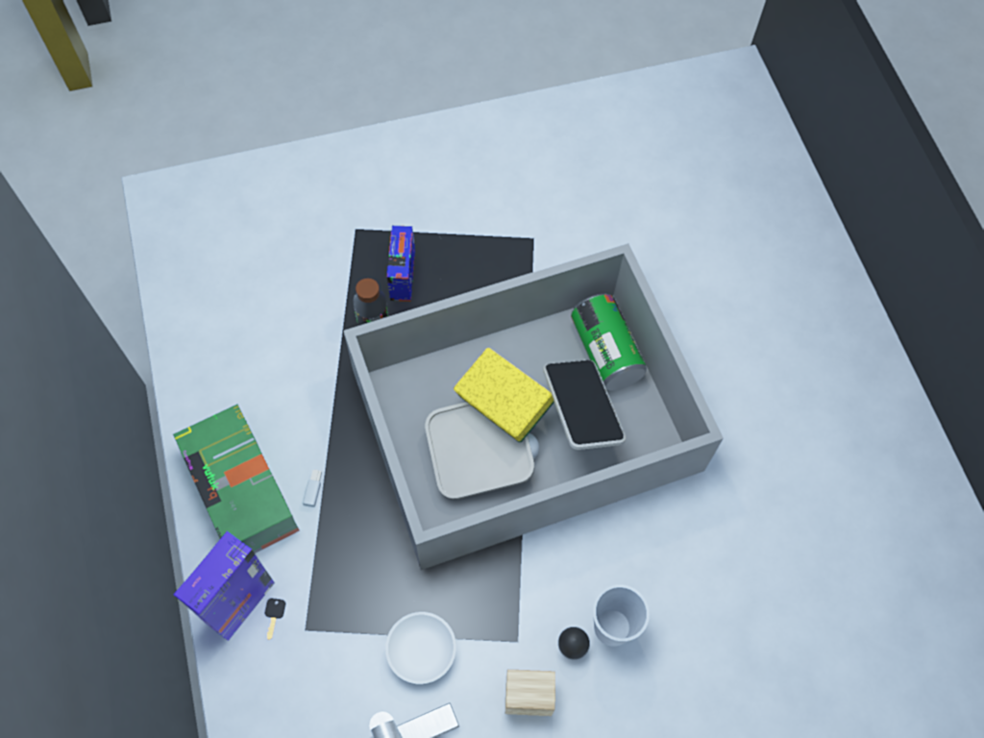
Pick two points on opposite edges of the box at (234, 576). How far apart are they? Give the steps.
Real size ≈ 9.1 cm
Edge pixels: (200, 618), (254, 553)
Apparent size = sqrt((254 - 200)^2 + (618 - 553)^2) = 85 px
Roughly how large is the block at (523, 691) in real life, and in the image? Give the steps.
Real size ≈ 5.7 cm
Edge pixels: (506, 691), (555, 693)
Apparent size = sqrt((555 - 506)^2 + (693 - 691)^2) = 49 px
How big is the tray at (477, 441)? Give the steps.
Real size ≈ 11.8 cm
Edge pixels: (468, 404), (489, 490)
Apparent size = sqrt((489 - 468)^2 + (490 - 404)^2) = 89 px
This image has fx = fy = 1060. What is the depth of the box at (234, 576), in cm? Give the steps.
Depth = focal length * real size / apparent size = 1060 * 9.1 / 85 = 113.5 cm
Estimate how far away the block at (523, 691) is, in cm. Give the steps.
Depth = focal length * real size / apparent size = 1060 * 5.7 / 49 = 123.3 cm
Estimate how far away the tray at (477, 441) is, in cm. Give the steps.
Depth = focal length * real size / apparent size = 1060 * 11.8 / 89 = 140.5 cm
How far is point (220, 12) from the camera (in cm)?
266.6
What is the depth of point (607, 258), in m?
1.420
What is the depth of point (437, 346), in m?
1.472
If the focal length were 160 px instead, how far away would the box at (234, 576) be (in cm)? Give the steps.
Depth = focal length * real size / apparent size = 160 * 9.1 / 85 = 17.1 cm
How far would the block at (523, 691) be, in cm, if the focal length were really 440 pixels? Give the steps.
Depth = focal length * real size / apparent size = 440 * 5.7 / 49 = 51.2 cm
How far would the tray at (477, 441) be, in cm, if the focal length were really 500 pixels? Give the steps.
Depth = focal length * real size / apparent size = 500 * 11.8 / 89 = 66.3 cm
